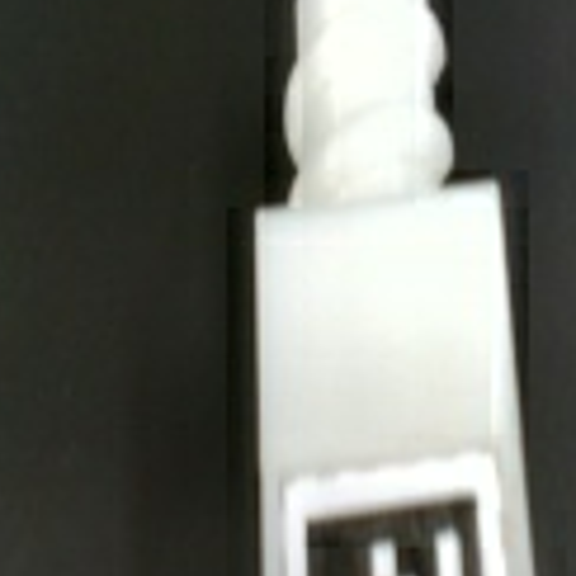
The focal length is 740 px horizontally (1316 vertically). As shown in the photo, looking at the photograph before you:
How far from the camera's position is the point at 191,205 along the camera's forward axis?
0.423 ft

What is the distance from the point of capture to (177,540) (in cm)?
11.7

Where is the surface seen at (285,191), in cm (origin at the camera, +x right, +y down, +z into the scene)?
(0.0, -0.9, 12.8)

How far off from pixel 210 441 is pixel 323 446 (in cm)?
3.8

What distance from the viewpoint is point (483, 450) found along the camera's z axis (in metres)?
0.08

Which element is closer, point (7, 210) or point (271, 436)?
point (271, 436)

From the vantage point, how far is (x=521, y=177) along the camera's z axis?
4.87 inches

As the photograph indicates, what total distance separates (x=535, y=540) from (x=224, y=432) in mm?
50

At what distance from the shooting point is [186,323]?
0.12 metres

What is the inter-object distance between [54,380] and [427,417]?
66 millimetres

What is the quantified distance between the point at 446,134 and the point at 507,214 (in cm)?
2.8

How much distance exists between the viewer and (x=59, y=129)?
0.13 meters

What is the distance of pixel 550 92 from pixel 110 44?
0.253 feet

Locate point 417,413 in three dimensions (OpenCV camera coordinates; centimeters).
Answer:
(1.5, 0.8, 8.6)

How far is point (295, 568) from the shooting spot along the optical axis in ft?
0.27

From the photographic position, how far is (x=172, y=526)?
0.12 meters

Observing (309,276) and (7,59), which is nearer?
(309,276)

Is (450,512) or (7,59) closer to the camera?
(450,512)

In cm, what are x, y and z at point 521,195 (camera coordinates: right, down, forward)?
(4.0, -0.9, 12.3)

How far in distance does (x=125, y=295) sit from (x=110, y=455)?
15mm

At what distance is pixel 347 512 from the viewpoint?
84 millimetres
